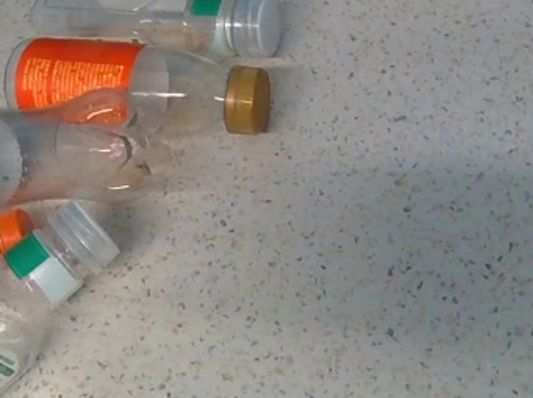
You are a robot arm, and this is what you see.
> If you swept your gaze across the photo from one side edge to the other, which edge, right or left, should you start from to reach the orange-labelled bottle at (128, 83) as late as possible?
right
> If the arm reached for the image centre instead of the orange-labelled bottle at (128, 83), which way would it need to shift to reach the orange-labelled bottle at (128, 83), right or left?
left
